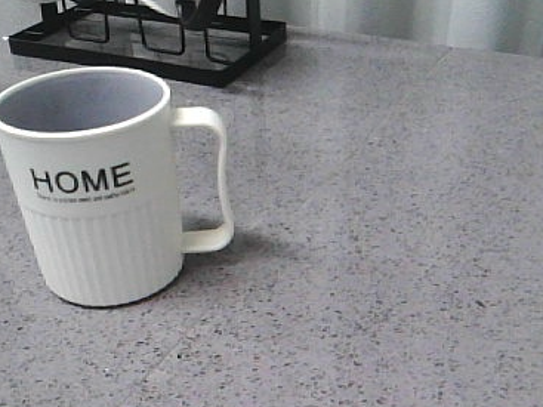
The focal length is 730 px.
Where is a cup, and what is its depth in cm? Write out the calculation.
Pixel: (101, 221)
Opposite edges: (88, 67), (162, 287)
Apparent size = sqrt((162 - 88)^2 + (287 - 67)^2) = 232 px
Physical size: about 11.3 cm
Depth = focal length * physical size / apparent size = 730 * 11.3 / 232 = 35.6 cm
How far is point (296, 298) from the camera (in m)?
0.377
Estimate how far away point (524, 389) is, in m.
0.325
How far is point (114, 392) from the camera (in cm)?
32.3
